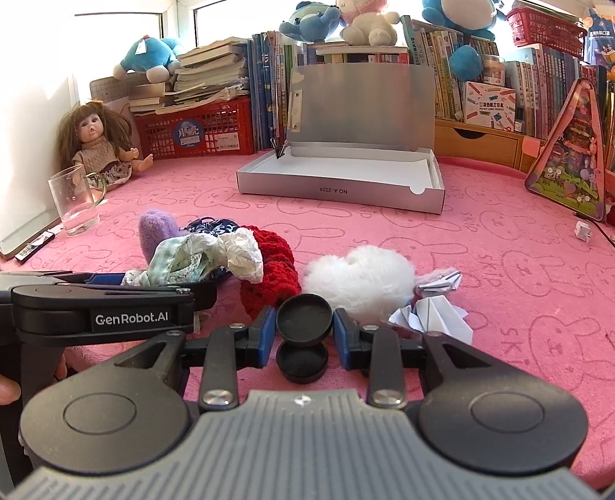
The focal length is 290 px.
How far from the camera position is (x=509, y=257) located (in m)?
0.261

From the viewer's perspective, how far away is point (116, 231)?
35.6cm

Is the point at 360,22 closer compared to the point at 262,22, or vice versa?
the point at 360,22

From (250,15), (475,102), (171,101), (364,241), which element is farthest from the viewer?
(250,15)

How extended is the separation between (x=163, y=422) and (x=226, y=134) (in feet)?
2.286

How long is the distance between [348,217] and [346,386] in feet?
0.728

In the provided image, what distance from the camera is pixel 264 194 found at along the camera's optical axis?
419 mm

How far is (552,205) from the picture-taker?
0.371 metres

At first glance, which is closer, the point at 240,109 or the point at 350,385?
the point at 350,385

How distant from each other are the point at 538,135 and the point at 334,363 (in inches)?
25.80

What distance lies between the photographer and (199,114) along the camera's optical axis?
2.074ft

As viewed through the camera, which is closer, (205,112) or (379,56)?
(379,56)

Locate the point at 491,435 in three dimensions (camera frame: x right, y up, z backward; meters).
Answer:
(0.036, -0.036, -0.039)

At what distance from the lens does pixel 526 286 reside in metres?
0.221

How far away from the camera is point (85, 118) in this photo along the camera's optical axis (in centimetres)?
45.5

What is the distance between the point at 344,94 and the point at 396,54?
0.153 m

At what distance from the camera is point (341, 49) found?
0.516 meters

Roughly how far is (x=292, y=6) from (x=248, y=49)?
302 mm

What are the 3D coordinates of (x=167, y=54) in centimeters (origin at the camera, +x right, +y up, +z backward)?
(-36.9, 51.3, -57.1)

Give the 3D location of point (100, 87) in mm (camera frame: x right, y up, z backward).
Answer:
(-562, 437, -544)

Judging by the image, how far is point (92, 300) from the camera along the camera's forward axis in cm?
8.6

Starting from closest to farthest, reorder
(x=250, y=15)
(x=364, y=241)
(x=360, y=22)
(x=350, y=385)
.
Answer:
1. (x=350, y=385)
2. (x=364, y=241)
3. (x=360, y=22)
4. (x=250, y=15)

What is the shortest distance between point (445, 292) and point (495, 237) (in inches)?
6.86
